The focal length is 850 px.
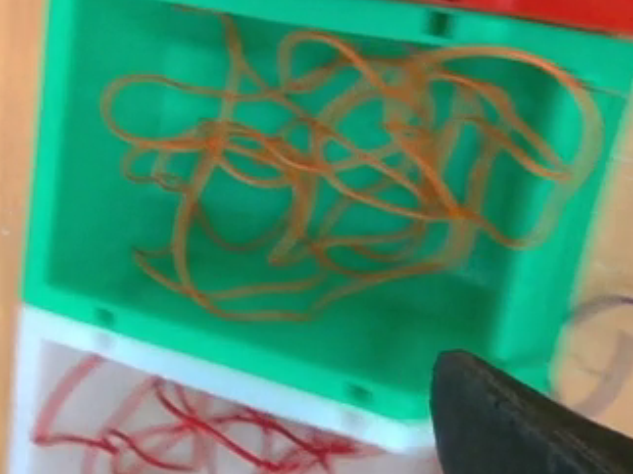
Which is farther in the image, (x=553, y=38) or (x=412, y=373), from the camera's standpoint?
(x=412, y=373)

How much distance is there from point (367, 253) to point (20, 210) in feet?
0.529

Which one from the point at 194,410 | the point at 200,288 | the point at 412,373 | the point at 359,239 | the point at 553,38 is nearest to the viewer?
the point at 553,38

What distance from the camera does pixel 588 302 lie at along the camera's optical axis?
1.055 feet

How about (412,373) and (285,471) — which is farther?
(285,471)

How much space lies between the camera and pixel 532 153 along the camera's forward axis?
280 millimetres

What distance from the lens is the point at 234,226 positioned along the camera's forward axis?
1.122 feet

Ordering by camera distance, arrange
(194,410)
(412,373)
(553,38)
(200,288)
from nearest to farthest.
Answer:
(553,38) < (412,373) < (200,288) < (194,410)

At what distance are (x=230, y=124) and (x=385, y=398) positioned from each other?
112 millimetres

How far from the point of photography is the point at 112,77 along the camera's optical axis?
29.1cm

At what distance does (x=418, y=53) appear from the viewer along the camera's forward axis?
12.01 inches

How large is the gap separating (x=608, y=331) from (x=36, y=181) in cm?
21.1

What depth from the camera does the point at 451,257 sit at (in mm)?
326

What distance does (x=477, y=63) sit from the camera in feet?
0.971

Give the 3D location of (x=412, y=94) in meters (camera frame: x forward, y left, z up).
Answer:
(0.312, -0.033, 0.051)

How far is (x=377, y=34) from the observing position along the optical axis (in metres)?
0.241

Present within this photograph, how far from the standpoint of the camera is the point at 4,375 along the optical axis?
1.302 ft

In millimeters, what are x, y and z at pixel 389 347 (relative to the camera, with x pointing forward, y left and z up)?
(290, -23, -37)

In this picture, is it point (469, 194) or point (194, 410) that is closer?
point (469, 194)

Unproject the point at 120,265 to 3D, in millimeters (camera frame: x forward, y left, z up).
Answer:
(305, 72, -11)

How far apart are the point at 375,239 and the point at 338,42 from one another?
8.2 centimetres

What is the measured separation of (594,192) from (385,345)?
0.268ft

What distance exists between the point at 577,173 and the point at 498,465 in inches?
6.61
